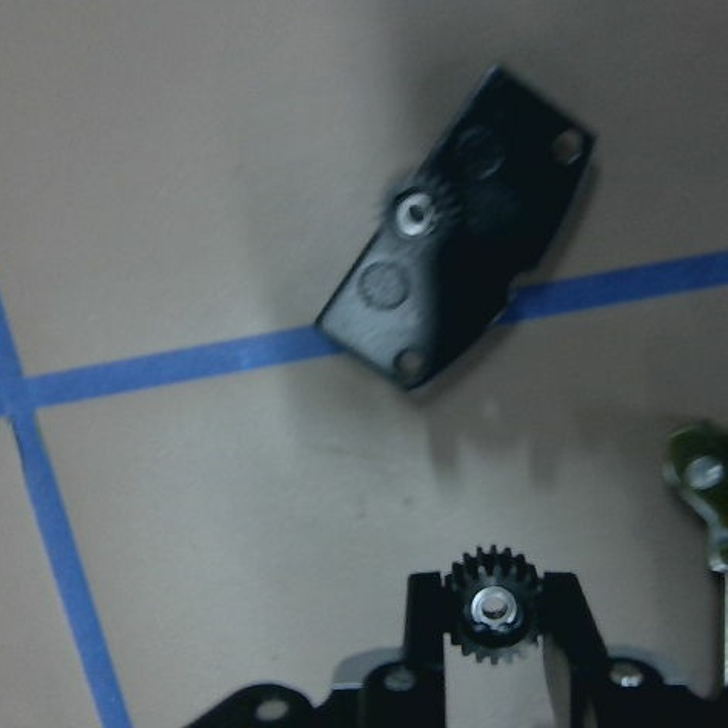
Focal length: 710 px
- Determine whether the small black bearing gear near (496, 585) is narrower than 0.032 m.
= yes
